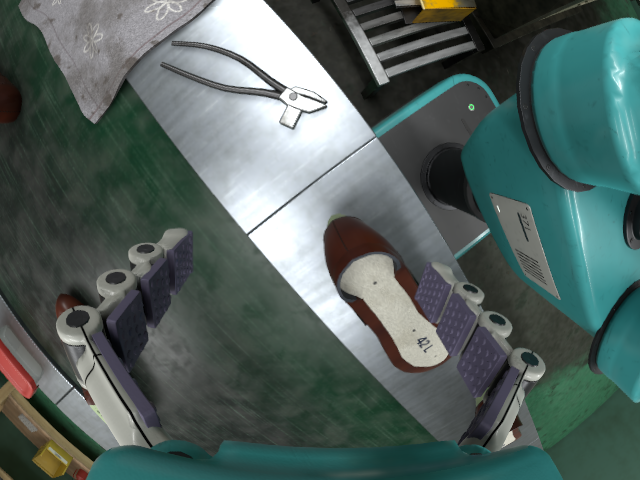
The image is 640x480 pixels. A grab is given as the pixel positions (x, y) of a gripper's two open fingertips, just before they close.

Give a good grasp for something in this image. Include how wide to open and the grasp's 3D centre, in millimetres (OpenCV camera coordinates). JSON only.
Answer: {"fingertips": [[225, 103], [254, 51]], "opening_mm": 72, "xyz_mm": [-94, -191, 319]}

